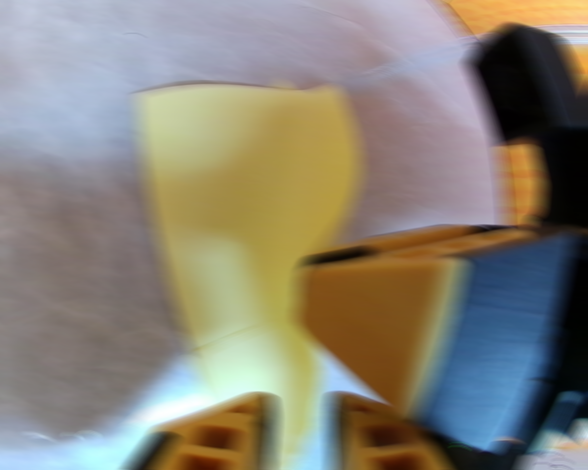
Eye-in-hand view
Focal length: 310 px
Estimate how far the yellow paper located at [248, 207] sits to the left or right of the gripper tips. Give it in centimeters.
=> left: 1.0 cm
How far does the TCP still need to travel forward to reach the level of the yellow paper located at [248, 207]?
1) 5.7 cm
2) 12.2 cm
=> 1
